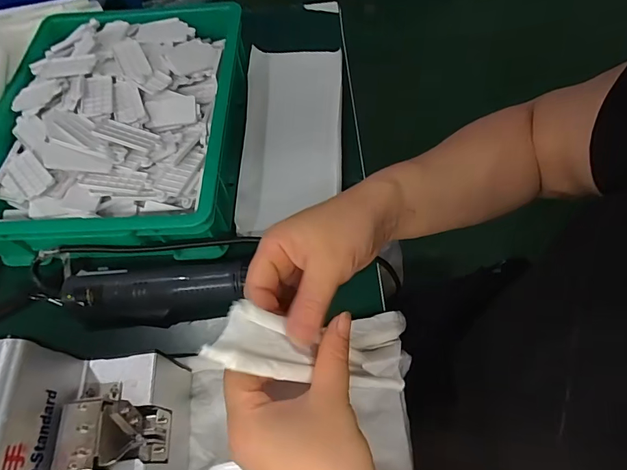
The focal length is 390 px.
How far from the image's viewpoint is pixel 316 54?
55.0 centimetres

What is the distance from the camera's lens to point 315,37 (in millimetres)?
663

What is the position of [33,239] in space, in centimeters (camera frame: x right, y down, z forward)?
(-26.4, 0.5, 38.4)

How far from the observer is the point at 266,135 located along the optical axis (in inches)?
19.48

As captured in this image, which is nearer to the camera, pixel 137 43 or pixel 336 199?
pixel 336 199

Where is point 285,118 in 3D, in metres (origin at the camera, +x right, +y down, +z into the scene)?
(-0.034, -0.147, 0.509)

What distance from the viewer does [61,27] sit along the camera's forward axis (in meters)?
0.540

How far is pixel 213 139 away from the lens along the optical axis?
0.434m

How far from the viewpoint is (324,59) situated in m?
0.547

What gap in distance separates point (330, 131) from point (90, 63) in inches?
11.12

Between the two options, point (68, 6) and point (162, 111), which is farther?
point (68, 6)

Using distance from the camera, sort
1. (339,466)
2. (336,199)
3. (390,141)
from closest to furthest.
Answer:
(339,466) < (336,199) < (390,141)

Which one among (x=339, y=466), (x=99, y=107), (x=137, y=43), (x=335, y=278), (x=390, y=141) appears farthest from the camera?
(x=390, y=141)

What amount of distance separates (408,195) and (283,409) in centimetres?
17.9

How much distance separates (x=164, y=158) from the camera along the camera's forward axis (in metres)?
0.428

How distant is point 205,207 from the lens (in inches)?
15.17

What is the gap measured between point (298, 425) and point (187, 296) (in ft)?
0.687

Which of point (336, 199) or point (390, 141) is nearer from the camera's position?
point (336, 199)

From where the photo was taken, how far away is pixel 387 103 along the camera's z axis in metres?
1.780

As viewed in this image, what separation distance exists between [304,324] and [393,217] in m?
0.110

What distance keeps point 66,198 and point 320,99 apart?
1.028ft

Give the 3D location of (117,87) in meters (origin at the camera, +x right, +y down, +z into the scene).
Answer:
(-0.218, -0.164, 0.460)

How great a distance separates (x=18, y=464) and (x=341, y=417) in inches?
7.57
